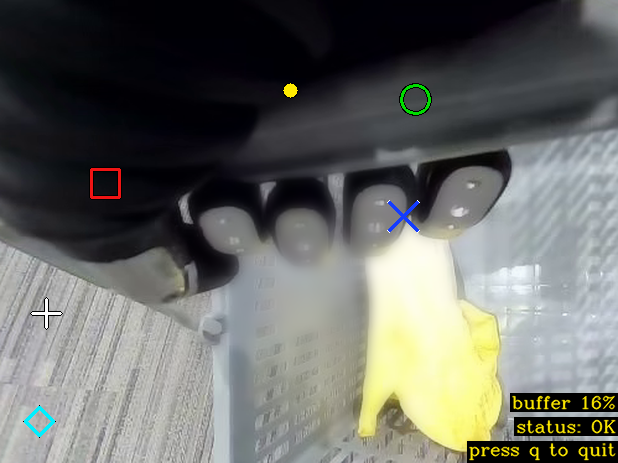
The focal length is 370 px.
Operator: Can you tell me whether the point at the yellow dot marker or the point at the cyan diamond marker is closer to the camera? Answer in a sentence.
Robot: Between the point at the yellow dot marker and the point at the cyan diamond marker, the lens is nearest to the point at the yellow dot marker.
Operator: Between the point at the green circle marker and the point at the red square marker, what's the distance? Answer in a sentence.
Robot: Between the point at the green circle marker and the point at the red square marker, the distance is 5.2 cm.
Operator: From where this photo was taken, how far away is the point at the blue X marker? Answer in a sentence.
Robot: The camera is separated from the point at the blue X marker by 9.2 cm.
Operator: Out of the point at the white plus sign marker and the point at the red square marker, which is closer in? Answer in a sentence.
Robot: The nearer to the camera, of the point at the white plus sign marker and the point at the red square marker, is the point at the red square marker.
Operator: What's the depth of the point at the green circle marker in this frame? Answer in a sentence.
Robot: The estimated depth of the point at the green circle marker from the camera is 6.3 cm.
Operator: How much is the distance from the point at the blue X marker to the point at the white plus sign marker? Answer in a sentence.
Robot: The distance of the point at the blue X marker from the point at the white plus sign marker is about 107.3 cm.
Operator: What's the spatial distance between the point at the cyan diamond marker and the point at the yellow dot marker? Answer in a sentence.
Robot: The distance separating the point at the cyan diamond marker and the point at the yellow dot marker is roughly 100.7 cm.
